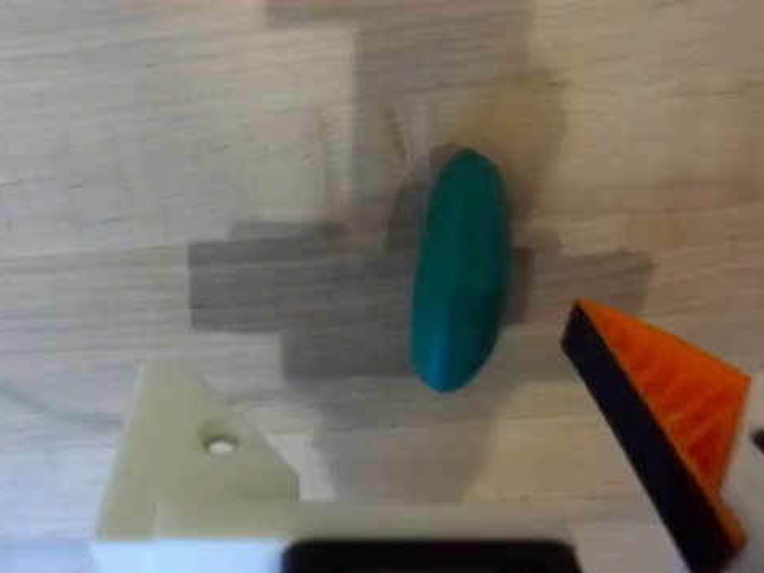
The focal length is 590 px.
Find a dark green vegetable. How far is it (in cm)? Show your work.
Pixel: (459, 264)
Edges: (450, 389), (476, 151)
Apparent span = √((476 − 450)² + (389 − 151)²) = 239 px
Physical span ≈ 8.4 cm
Distance = focal length × physical span / apparent span = 590 × 8.4 / 239 = 20.7 cm
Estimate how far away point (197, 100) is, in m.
0.20
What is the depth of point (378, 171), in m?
0.21
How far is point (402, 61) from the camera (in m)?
0.20
